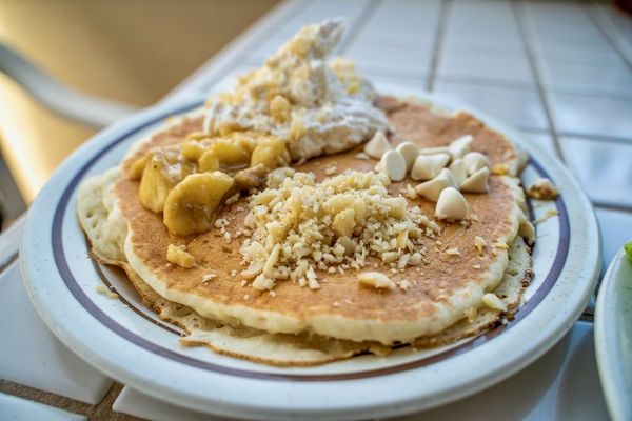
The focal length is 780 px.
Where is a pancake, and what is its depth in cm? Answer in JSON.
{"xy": [341, 291], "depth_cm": 30.2}
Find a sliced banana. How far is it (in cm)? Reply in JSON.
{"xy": [195, 202], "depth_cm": 34.1}
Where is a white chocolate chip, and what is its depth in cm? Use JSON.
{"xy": [436, 185], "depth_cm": 35.4}
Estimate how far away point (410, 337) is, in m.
0.285
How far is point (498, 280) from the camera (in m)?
0.314
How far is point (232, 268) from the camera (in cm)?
31.9
